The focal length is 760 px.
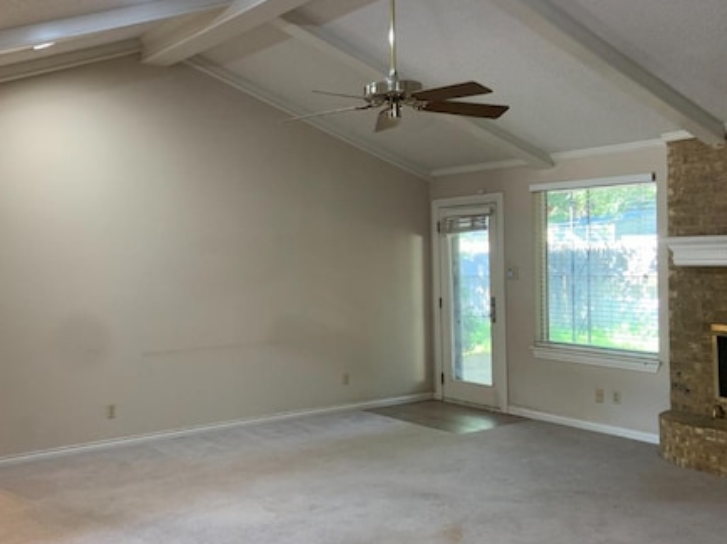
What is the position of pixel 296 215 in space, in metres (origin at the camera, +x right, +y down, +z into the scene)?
(-0.62, -0.51, 6.89)

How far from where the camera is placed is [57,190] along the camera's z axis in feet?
18.2

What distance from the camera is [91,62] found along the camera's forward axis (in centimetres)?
569

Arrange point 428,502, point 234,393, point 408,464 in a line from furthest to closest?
1. point 234,393
2. point 408,464
3. point 428,502

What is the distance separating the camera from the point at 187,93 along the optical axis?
625cm

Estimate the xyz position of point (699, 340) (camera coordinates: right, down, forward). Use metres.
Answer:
(2.39, 0.49, 5.64)

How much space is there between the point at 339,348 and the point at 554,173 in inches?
97.8

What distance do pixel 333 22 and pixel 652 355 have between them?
3.49 metres

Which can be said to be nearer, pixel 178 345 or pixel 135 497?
pixel 135 497

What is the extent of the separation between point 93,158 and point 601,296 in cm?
424

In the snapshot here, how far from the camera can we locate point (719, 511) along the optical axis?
14.6 feet

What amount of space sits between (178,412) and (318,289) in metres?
1.73

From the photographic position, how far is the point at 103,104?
5.77 meters

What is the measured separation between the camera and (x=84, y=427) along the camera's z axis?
224 inches

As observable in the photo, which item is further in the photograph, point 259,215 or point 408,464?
point 259,215

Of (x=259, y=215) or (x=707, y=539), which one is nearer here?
(x=707, y=539)

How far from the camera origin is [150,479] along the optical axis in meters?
4.99

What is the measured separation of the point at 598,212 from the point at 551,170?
1.85 feet

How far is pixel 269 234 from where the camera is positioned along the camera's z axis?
6.72 m

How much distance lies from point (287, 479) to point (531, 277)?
3.03 meters

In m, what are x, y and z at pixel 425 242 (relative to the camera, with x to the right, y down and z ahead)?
(0.63, -0.30, 7.83)

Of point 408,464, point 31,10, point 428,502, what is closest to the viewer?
point 31,10

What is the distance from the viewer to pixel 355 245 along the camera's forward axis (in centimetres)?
730
